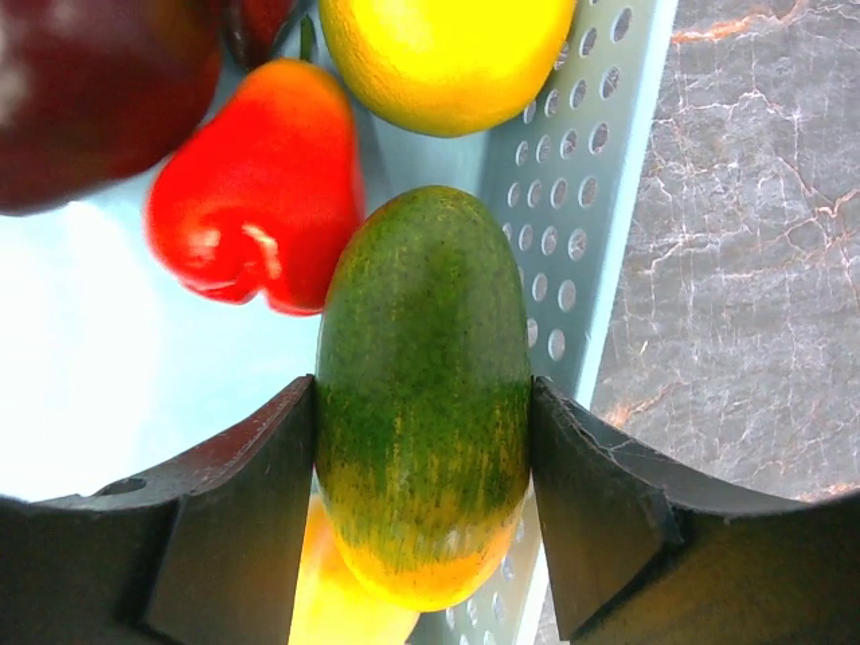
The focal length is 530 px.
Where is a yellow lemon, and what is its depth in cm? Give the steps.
Position in the image: (440, 67)
Edge pixels: (337, 68), (551, 68)
Size in the image = 551 - 337 = 214 px
True size ≈ 6.3 cm
Depth = focal length · true size / size in the image = 530 · 6.3 / 214 = 15.6 cm
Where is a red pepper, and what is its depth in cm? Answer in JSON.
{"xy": [255, 208], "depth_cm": 13.9}
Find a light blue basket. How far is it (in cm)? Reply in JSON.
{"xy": [136, 368], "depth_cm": 19.1}
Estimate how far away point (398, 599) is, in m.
0.12
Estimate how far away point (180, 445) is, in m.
0.20
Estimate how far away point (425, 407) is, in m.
0.12
